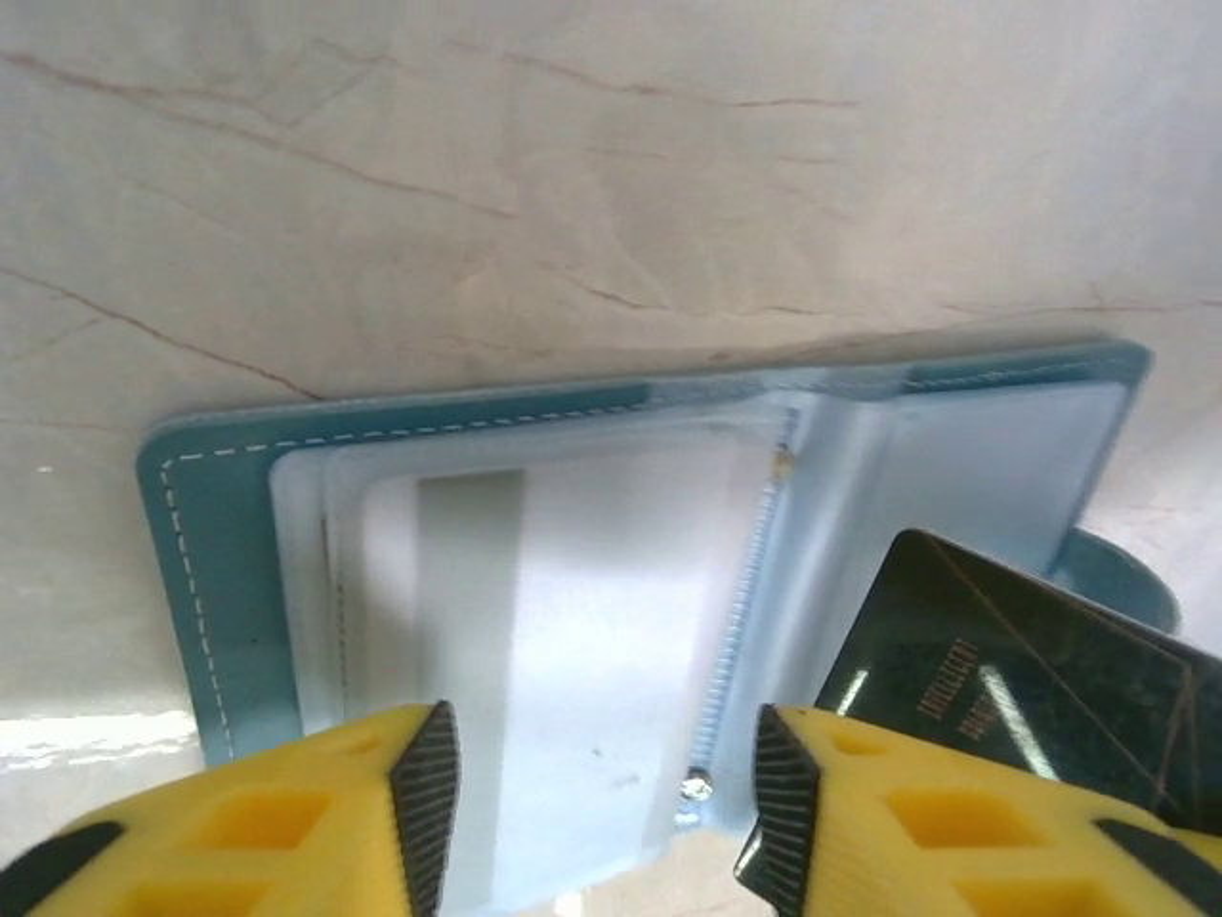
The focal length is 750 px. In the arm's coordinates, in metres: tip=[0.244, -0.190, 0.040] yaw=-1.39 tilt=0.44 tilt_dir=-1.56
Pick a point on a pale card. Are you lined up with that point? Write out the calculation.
Pale card: at (499, 633)
Going straight down, the gripper lands at: (556, 659)
Offset right in the picture ≈ -0.008 m
Offset up in the picture ≈ 0.008 m
Picture right, in the arm's axes = (cos(yaw), sin(yaw)) = (cos(-1.39), sin(-1.39)) = (0.180, -0.984)
Picture up, in the arm's axes = (-sin(yaw), cos(yaw)) = (0.984, 0.180)
Move = offset right × picture right + offset up × picture up = -0.008 × (0.180, -0.984) + 0.008 × (0.984, 0.180) = (0.006, 0.009) m
Target = tip + move = (0.244, -0.190) + (0.006, 0.009) = (0.250, -0.181) m
Distance to move = √(0.006² + 0.009²) = 0.011 m
Lined up (within 0.02 m)? 0.011 < 0.02, so yes
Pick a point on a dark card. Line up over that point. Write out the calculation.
Dark card: at (1012, 690)
Going straight down, the gripper lands at: (556, 659)
Offset right in the picture ≈ 0.052 m
Offset up in the picture ≈ 0.001 m
Picture right, in the arm's axes = (cos(yaw), sin(yaw)) = (cos(-1.39), sin(-1.39)) = (0.180, -0.984)
Picture up, in the arm's axes = (-sin(yaw), cos(yaw)) = (0.984, 0.180)
Move = offset right × picture right + offset up × picture up = 0.052 × (0.180, -0.984) + 0.001 × (0.984, 0.180) = (0.010, -0.051) m
Target = tip + move = (0.244, -0.190) + (0.010, -0.051) = (0.254, -0.241) m
Distance to move = √(0.010² + (-0.051)²) = 0.052 m
Lined up before the move (within 0.02 m)? 0.052 ≥ 0.02, so no
